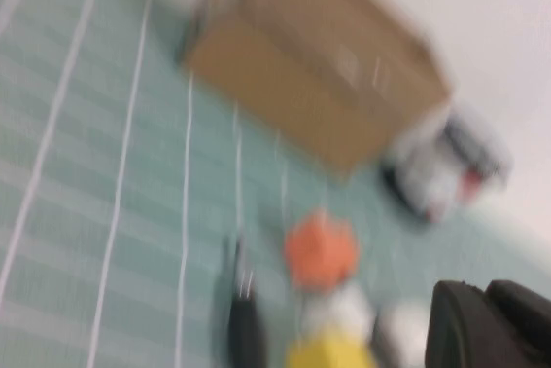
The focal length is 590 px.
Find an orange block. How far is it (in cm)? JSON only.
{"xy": [320, 247], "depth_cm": 40.2}
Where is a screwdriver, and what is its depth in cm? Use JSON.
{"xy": [246, 348], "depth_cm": 33.1}
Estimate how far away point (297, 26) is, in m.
0.455
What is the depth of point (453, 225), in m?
0.704
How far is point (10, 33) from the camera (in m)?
0.377
